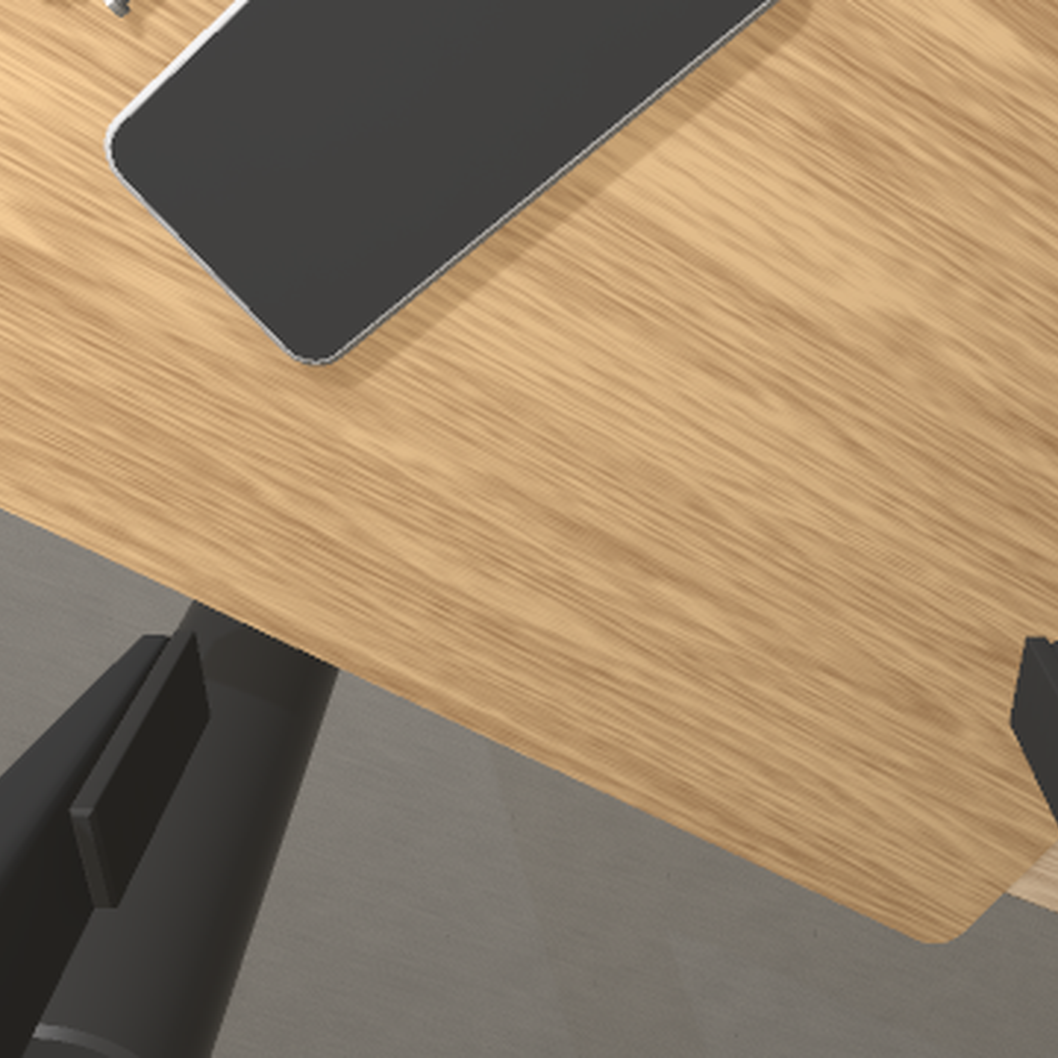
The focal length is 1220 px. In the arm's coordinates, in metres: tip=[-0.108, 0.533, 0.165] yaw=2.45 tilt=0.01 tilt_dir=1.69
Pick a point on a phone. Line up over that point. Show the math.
Phone: pixel (386, 139)
Where the gripper would land: (605, 243)
Gap right in the picture: about -0.050 m
Gap up in the picture: about 0.026 m
Picture right, in the arm's axes = (cos(yaw), sin(yaw)) = (cos(2.45), sin(2.45)) = (-0.770, 0.638)
Picture up, in the arm's axes = (-sin(yaw), cos(yaw)) = (-0.638, -0.770)
Move = gap right * picture right + gap up * picture up = -0.050 * (-0.770, 0.638) + 0.026 * (-0.638, -0.770) = (0.022, -0.052) m
New position = tip + move = (-0.108, 0.533) + (0.022, -0.052) = (-0.086, 0.481) m
Length of the move = sqrt(0.022^2 + (-0.052)^2) = 0.056 m
Lined up already (within 0.02 m)? 0.056 >= 0.02, so no
